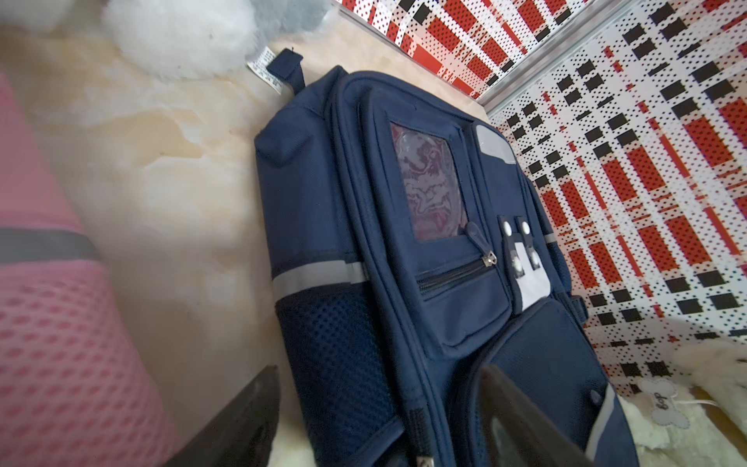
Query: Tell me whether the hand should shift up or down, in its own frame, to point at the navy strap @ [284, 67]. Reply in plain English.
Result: In the end effector's frame, the vertical direction toward the navy strap @ [284, 67] is up.
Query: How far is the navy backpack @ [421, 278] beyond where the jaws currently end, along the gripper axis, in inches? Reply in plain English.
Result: The forward distance from the fingertips along the gripper's axis to the navy backpack @ [421, 278] is 2.4 in.
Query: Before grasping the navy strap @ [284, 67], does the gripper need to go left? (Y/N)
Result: Y
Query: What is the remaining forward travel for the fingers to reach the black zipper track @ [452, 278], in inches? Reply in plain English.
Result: Measured along the approach axis, the fingertips are short of the black zipper track @ [452, 278] by 3.2 in.
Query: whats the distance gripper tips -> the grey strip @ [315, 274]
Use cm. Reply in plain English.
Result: The grey strip @ [315, 274] sits 5.1 cm from the gripper's fingertips.
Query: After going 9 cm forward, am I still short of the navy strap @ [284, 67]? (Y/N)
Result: Y
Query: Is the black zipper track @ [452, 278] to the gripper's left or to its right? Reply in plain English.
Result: To reach the black zipper track @ [452, 278], the hand has to go right.
